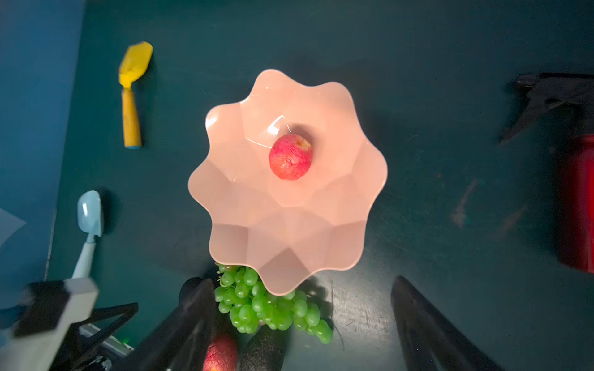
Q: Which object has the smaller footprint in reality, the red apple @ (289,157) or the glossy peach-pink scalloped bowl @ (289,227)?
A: red apple
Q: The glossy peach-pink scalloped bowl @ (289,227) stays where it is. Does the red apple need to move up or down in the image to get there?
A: down
